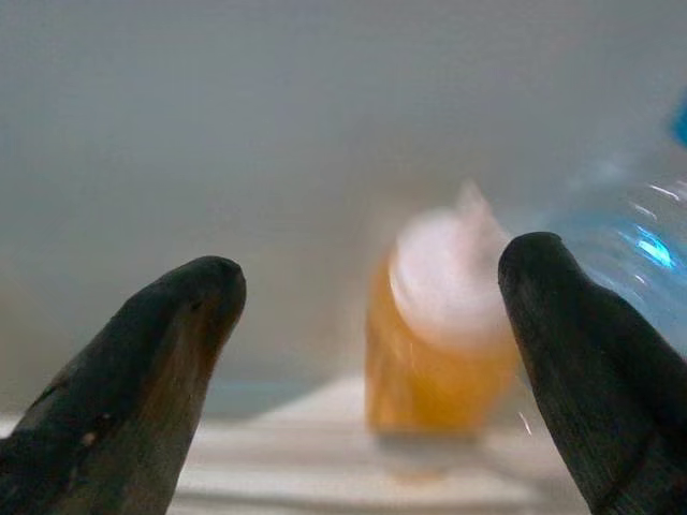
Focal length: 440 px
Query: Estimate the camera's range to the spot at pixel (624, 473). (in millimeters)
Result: I'd estimate 61 mm.
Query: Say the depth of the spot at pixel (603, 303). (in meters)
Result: I'd estimate 0.069 m.
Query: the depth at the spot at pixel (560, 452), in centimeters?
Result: I'd estimate 7.5 cm.
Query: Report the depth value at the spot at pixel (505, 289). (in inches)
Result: The spot at pixel (505, 289) sits about 3.8 in away.
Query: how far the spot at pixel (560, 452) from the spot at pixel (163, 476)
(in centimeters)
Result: Looks like 6.8 cm.
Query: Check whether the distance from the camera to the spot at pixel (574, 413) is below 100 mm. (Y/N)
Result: Y
